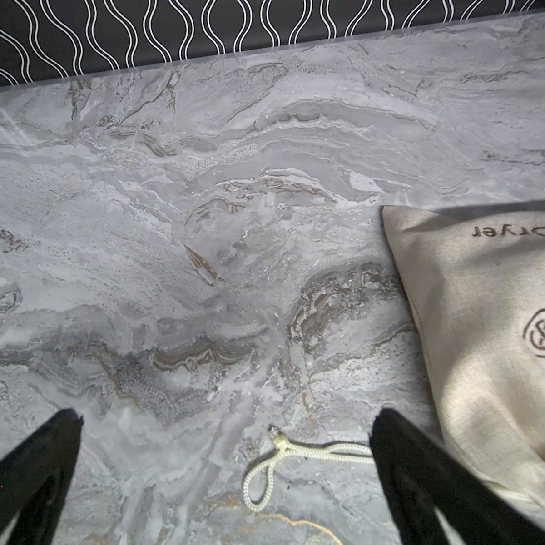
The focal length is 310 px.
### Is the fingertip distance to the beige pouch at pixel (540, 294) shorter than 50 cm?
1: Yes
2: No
1: Yes

